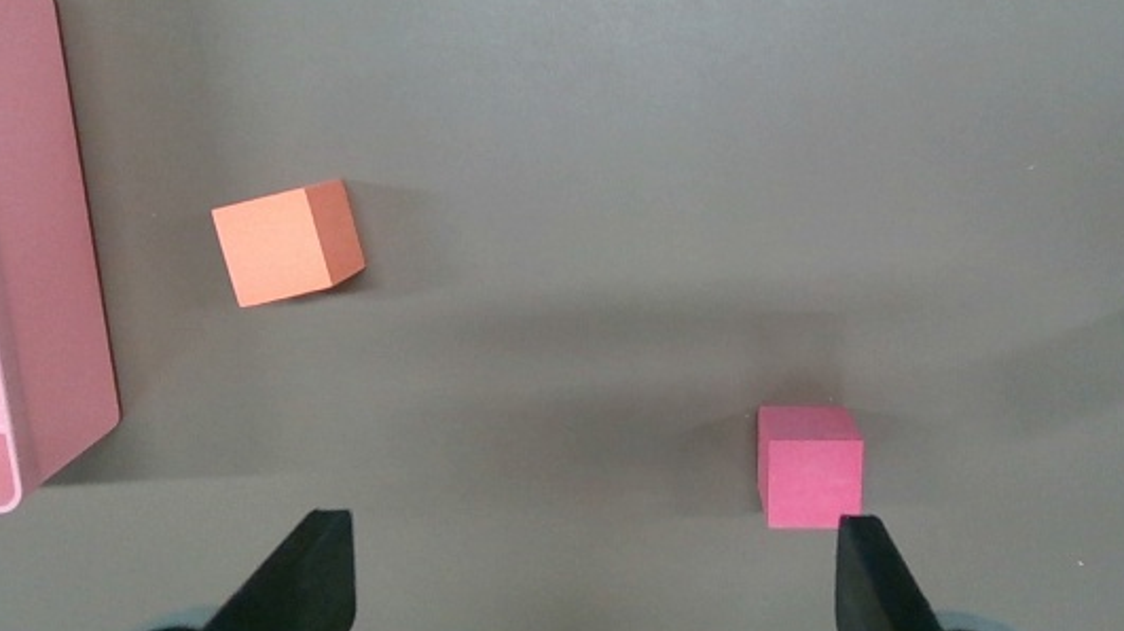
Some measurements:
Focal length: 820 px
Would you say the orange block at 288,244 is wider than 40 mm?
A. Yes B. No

A. Yes

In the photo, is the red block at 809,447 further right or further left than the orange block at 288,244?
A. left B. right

B. right

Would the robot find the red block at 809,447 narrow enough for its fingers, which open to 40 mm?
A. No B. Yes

A. No

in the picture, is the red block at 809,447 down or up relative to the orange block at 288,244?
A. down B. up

A. down

